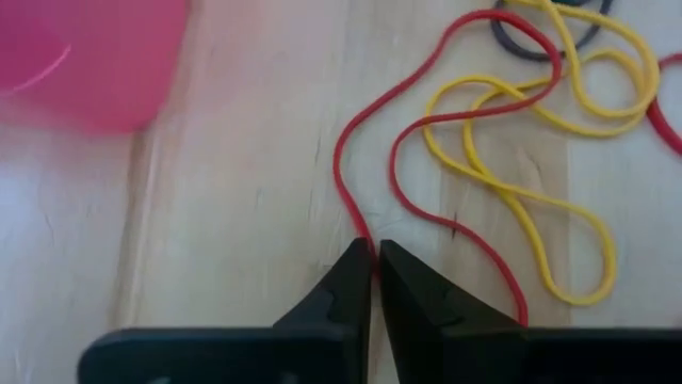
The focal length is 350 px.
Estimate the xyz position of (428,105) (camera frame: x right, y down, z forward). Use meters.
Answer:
(0.028, -0.030, 0.114)

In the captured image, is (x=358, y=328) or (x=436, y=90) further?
(x=436, y=90)

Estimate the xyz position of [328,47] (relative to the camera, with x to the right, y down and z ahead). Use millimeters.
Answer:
(-5, -50, 117)

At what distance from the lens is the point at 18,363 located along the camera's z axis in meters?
0.10

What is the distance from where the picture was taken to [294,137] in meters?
0.11

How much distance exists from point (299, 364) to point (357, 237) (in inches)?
2.95

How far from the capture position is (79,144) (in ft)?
0.36

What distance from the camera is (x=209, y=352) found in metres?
0.04

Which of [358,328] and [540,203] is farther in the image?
[540,203]

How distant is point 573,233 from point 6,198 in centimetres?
18.2

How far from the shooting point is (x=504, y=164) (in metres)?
0.11

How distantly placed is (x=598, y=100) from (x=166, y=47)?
5.75 inches

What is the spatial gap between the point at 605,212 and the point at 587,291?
1.05 inches

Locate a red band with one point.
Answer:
(428, 120)

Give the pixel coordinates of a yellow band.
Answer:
(533, 203)

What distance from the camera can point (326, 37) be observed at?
0.12 meters

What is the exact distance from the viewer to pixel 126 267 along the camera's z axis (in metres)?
0.11

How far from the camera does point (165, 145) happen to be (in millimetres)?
112
